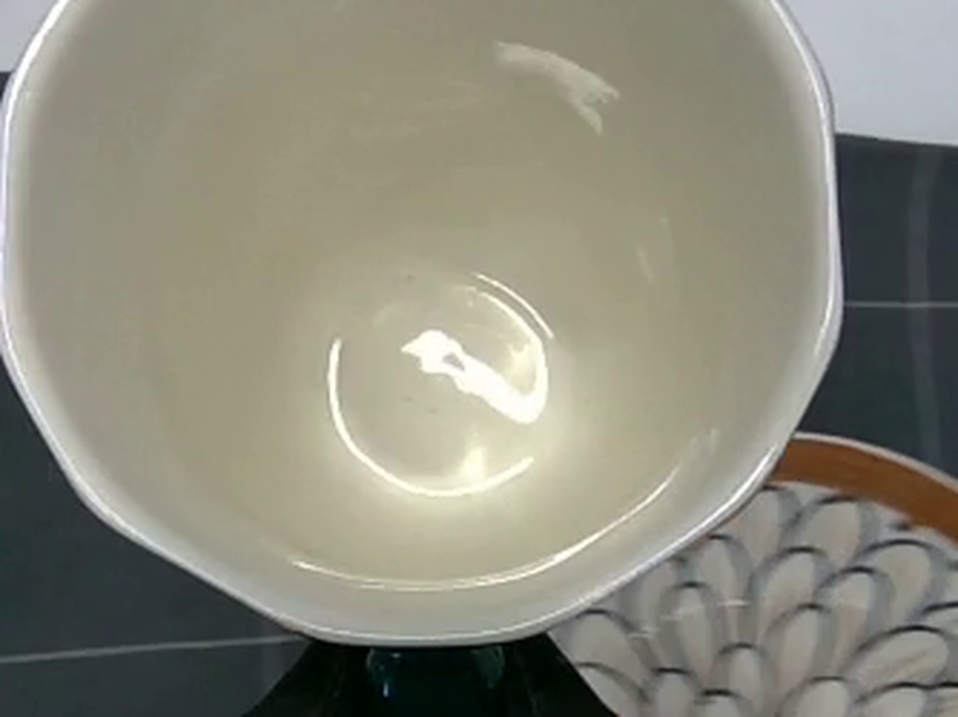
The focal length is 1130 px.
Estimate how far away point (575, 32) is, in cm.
11.7
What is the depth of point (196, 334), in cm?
11.6
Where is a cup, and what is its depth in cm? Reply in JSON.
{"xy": [420, 296], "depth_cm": 12.9}
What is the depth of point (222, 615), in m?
0.302
